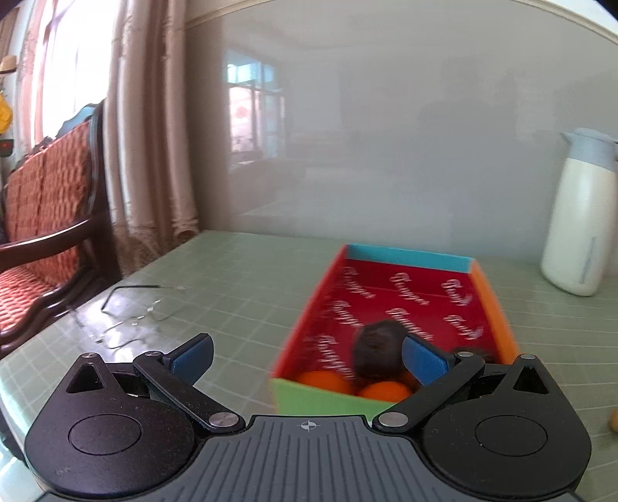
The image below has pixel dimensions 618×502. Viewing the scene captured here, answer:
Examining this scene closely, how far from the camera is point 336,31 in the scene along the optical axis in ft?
1.36

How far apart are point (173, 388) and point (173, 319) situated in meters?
0.27

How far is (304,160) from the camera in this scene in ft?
1.78

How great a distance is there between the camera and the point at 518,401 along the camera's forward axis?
0.188 ft

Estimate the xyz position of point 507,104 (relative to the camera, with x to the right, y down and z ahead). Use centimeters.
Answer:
(35.0, -28.9, 36.2)

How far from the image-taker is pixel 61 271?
666 mm

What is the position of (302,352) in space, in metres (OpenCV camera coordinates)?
(-0.006, 0.065, 0.216)

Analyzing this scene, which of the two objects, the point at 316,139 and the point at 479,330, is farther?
the point at 316,139

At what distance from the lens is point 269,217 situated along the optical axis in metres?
0.62

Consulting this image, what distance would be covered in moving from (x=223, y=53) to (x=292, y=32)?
17.1cm

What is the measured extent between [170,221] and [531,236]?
0.78 m

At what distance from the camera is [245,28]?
45.9 centimetres

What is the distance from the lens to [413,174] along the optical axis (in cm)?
48.1

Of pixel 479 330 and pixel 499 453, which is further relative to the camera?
pixel 479 330

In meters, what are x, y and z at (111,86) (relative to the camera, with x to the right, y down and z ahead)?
(-0.438, -0.401, 0.430)

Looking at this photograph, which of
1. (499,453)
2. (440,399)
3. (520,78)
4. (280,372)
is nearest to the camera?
(499,453)

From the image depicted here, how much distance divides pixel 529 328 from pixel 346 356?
0.24m

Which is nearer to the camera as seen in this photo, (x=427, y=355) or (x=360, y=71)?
(x=427, y=355)

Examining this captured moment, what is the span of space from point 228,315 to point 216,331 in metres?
0.03

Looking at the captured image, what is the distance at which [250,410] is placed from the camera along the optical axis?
0.664 ft

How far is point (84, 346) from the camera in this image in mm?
248

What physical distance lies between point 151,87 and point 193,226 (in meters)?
0.35

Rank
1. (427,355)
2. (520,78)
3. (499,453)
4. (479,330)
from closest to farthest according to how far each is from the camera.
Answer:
(499,453), (427,355), (479,330), (520,78)
